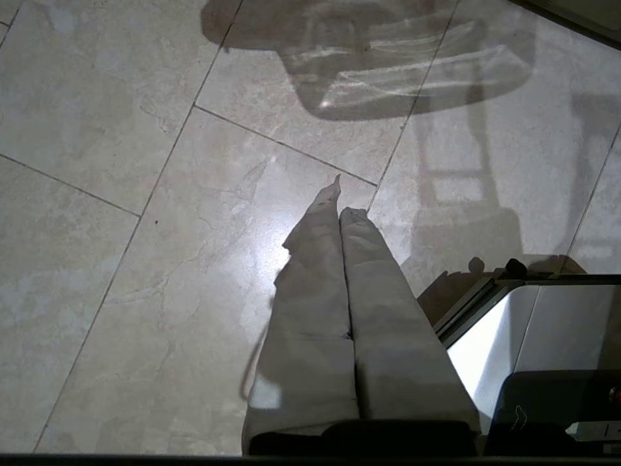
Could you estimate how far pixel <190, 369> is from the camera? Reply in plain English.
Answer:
The camera is separated from pixel <190, 369> by 27.0 inches.
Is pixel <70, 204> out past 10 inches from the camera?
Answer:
Yes.
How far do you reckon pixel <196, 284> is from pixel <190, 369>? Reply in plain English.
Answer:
Pixel <190, 369> lies at a distance from pixel <196, 284> of about 5.5 inches.
